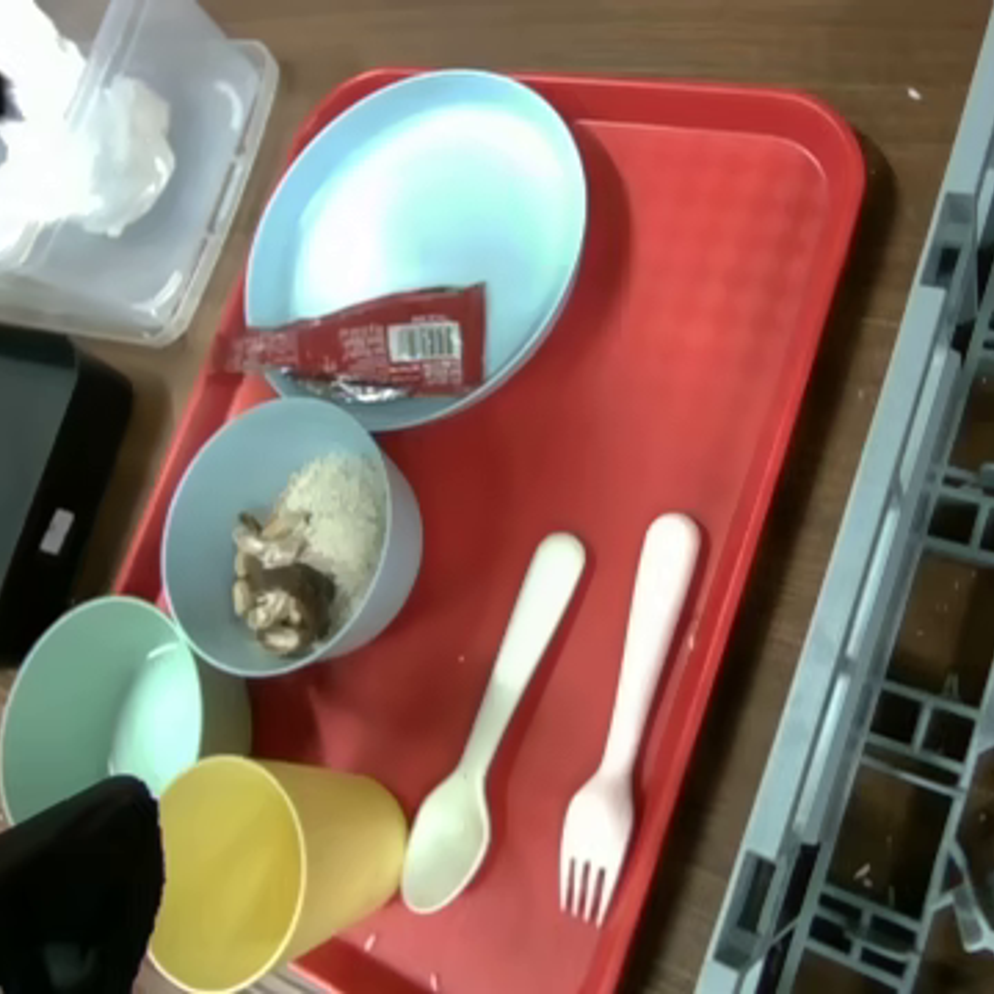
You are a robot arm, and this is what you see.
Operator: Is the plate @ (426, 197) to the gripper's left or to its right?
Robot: Left
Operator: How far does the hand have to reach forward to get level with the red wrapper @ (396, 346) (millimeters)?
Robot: 322 millimeters
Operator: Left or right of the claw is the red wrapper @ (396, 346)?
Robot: Left
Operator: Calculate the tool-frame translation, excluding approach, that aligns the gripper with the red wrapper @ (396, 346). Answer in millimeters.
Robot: Left by 88 millimeters, down by 35 millimeters
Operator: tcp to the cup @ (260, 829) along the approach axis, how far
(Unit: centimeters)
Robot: 19.3 centimeters
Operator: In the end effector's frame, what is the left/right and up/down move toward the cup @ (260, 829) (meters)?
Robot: Left by 0.130 meters, down by 0.195 meters
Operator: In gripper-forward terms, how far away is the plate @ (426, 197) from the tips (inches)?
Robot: 15.3 inches
